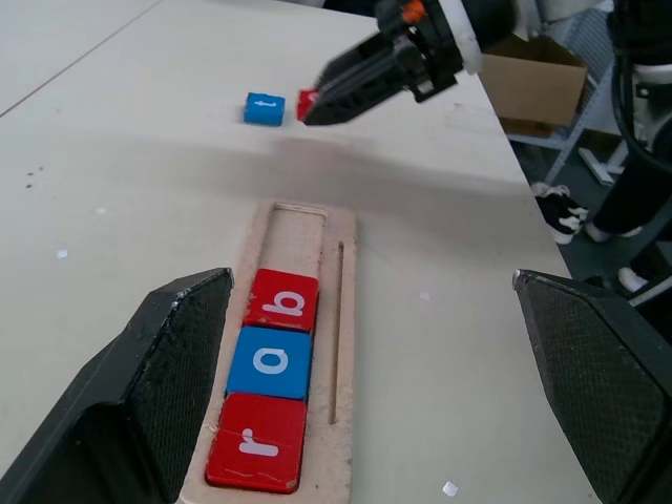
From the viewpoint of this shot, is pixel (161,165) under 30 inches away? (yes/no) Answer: yes
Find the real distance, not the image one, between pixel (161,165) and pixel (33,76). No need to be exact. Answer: 7 inches
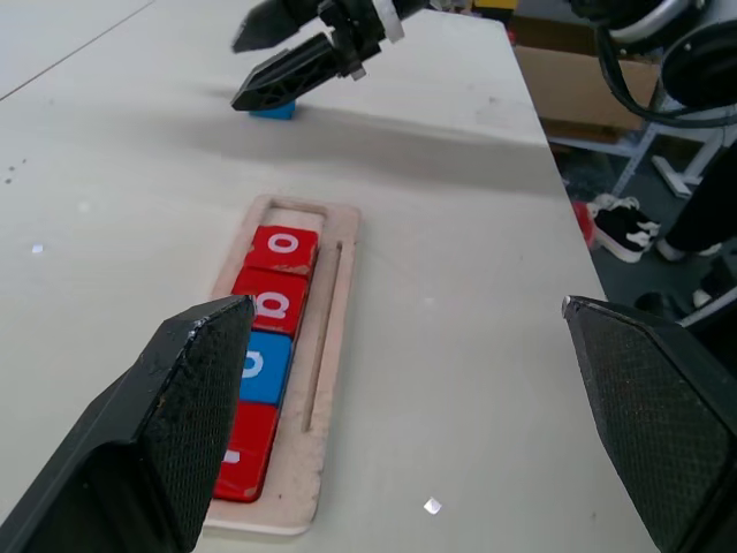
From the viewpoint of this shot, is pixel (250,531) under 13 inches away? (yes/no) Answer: yes
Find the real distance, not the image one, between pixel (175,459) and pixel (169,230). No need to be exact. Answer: 8 inches
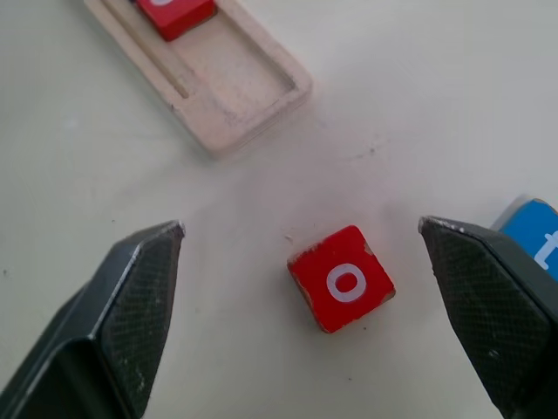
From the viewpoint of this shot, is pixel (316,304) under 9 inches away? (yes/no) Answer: yes
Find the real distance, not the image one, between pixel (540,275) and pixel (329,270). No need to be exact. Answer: 3 inches
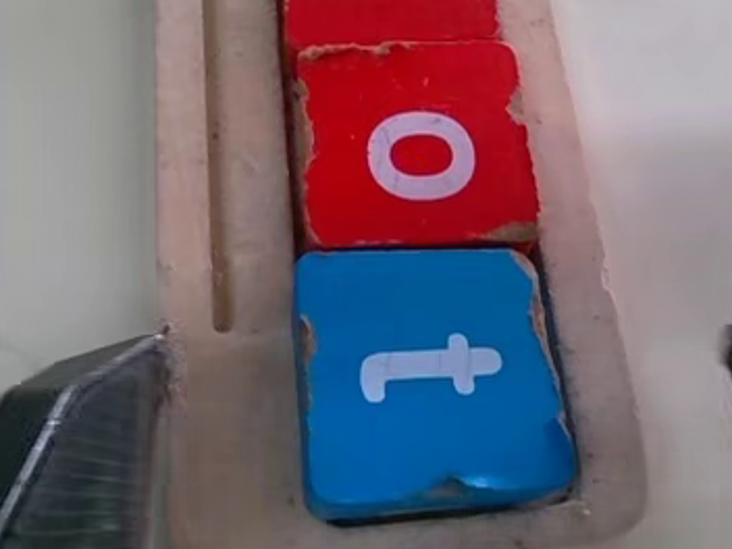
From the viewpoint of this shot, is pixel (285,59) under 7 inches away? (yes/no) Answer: yes
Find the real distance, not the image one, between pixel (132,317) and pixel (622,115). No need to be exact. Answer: 3 inches
